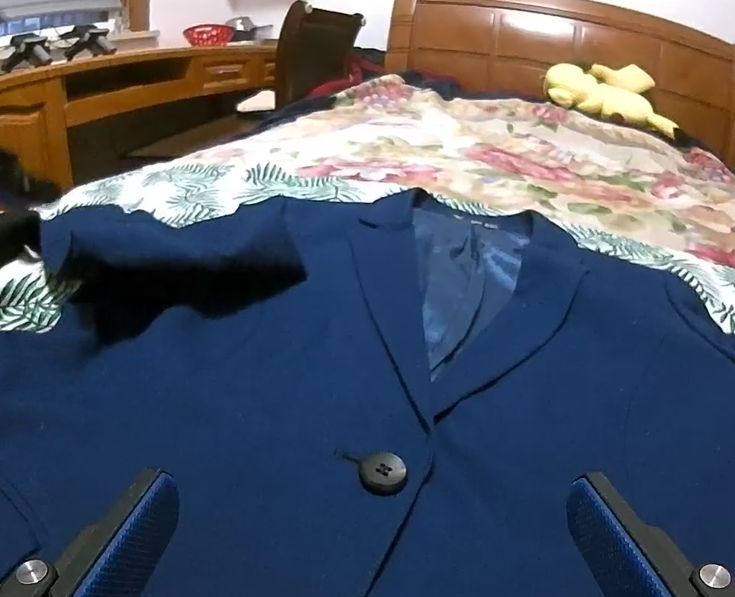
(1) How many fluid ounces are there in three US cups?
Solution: There are 24 US fluid ounces in three US cups.
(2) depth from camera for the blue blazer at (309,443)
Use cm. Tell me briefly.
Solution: 19.4 cm.
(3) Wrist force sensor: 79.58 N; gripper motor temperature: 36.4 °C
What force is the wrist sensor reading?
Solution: 79.58 N
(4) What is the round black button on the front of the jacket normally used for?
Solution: It is used to fasten the front of the jacket closed.
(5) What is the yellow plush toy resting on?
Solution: A bed with a floral cover
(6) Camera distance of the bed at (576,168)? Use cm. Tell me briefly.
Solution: It's 88.6 cm away.
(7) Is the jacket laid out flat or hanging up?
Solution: The jacket is laid out flat.
